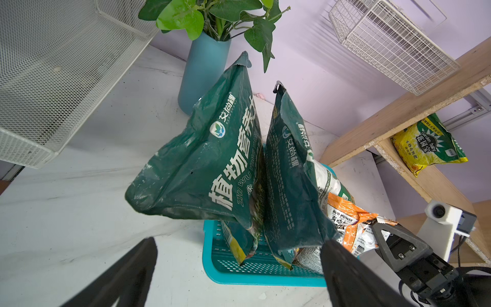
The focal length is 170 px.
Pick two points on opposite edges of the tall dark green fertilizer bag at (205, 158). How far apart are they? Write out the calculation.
Real span ~ 16.4 cm
Endpoints: (191, 218), (228, 68)
Span in the image = sqrt((228 - 191)**2 + (218 - 68)**2) = 154 px
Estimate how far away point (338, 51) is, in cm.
52.2
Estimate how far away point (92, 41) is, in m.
0.323
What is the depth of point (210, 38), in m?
0.328
